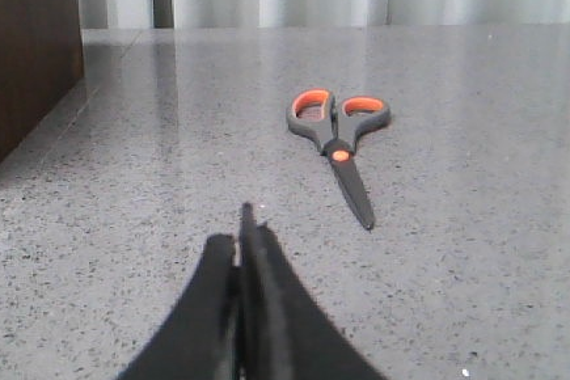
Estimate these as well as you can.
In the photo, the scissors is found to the right of the gripper.
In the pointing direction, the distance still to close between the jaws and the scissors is 335 millimeters.
